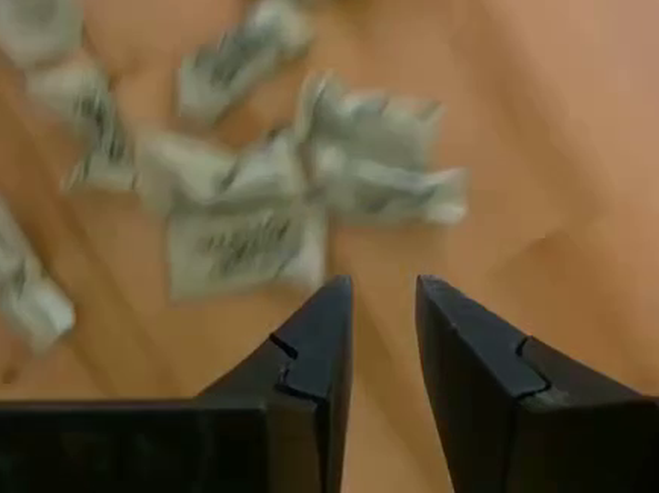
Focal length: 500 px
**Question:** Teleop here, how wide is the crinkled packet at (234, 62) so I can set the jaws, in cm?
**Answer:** roughly 2.1 centimeters

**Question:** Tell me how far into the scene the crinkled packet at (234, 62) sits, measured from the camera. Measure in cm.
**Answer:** 18.4 centimeters.

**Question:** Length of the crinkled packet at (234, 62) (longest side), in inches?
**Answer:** Somewhere around 2.2 inches.

